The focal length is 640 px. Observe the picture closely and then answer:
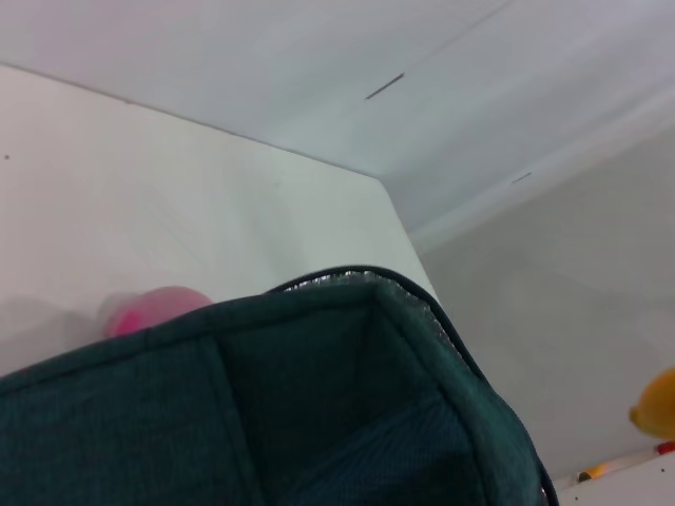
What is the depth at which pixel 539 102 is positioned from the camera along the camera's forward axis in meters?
0.86

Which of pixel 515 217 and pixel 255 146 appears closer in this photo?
pixel 255 146

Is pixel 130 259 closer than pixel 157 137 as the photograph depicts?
Yes

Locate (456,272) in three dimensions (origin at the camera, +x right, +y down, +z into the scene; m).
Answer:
(0.304, 0.040, 1.557)

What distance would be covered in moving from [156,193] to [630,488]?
1.27 metres

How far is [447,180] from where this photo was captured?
1060mm

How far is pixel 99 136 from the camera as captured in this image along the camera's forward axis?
0.44m

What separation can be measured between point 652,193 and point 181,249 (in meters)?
1.20

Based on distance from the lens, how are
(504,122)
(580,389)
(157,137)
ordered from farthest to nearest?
(580,389) → (504,122) → (157,137)

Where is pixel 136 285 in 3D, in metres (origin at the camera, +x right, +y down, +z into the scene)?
(-0.121, 0.018, 0.403)

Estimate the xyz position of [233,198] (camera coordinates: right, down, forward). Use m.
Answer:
(-0.083, -0.049, 0.547)

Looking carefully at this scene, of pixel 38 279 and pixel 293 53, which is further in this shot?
pixel 293 53

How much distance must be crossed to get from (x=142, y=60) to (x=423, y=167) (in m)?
0.56

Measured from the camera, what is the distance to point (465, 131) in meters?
0.85

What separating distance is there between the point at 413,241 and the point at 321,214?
0.76 metres

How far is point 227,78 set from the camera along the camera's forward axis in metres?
0.50

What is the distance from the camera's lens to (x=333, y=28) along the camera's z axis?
0.49m

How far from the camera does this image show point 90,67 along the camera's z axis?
0.42 m

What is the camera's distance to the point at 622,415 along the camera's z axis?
144.3 cm

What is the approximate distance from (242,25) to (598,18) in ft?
1.39

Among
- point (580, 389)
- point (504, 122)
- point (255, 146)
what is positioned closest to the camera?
point (255, 146)

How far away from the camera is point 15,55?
38.5cm

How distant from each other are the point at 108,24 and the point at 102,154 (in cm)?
8.4
